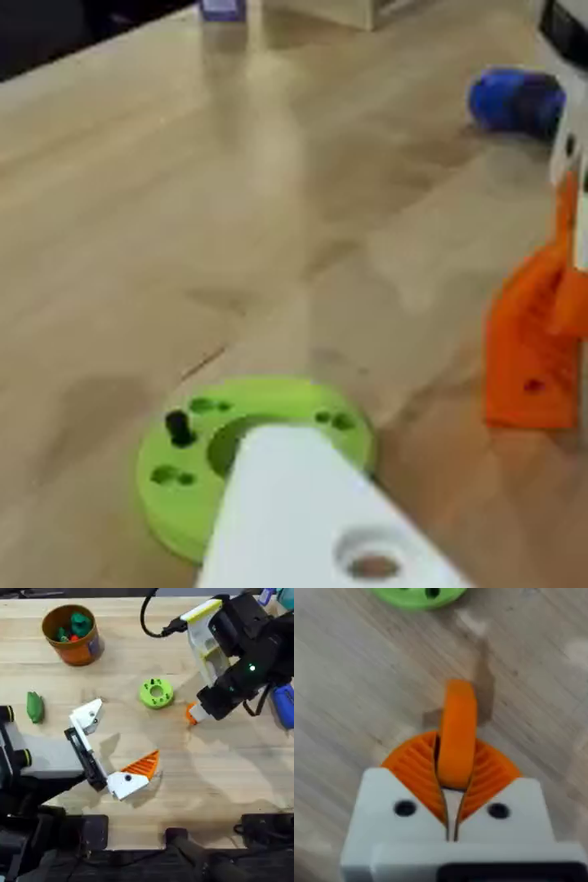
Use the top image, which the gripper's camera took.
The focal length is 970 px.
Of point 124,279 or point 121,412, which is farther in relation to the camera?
point 124,279

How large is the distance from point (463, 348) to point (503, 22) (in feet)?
1.361

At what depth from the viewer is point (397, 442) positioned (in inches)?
16.00

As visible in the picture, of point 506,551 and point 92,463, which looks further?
point 92,463

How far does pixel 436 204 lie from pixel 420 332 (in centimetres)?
11.9

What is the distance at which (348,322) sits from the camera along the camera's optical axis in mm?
475

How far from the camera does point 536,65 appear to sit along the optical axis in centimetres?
70.4

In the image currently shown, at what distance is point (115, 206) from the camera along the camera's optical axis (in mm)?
577

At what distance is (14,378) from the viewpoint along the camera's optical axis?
463 millimetres

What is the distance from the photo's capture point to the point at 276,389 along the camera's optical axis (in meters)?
0.409

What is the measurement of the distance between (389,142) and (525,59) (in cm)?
16.6

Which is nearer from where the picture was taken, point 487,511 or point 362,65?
point 487,511

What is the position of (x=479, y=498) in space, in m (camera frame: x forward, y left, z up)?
(0.377, -0.073, -0.081)

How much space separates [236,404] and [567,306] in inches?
5.52

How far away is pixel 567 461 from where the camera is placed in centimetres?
38.8

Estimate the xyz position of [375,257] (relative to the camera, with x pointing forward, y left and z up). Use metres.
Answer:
(0.518, -0.044, 0.019)

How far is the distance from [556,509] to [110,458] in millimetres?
181

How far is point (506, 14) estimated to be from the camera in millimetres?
789

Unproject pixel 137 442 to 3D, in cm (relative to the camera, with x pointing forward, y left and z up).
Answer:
(42.2, 6.2, -6.1)

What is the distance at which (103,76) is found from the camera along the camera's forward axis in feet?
2.375

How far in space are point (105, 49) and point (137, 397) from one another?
1.283 feet

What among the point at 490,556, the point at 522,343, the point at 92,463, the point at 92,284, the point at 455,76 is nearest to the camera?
the point at 490,556

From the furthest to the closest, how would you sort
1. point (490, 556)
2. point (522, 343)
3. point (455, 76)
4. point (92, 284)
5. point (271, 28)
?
1. point (271, 28)
2. point (455, 76)
3. point (92, 284)
4. point (522, 343)
5. point (490, 556)
